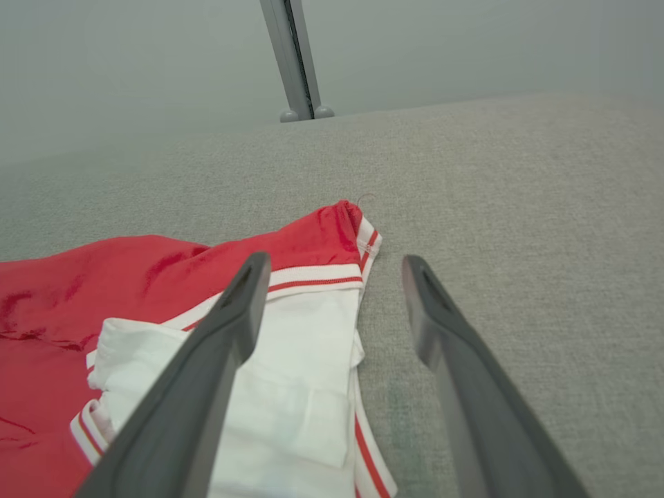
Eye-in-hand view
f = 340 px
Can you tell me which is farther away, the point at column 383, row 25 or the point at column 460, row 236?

The point at column 383, row 25

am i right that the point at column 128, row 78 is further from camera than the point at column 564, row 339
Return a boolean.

True

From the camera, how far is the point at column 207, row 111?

67.6 centimetres

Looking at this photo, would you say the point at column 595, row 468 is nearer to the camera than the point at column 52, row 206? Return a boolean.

True

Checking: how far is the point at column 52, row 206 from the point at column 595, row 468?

45.5 centimetres

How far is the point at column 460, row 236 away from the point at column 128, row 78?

70.9 centimetres

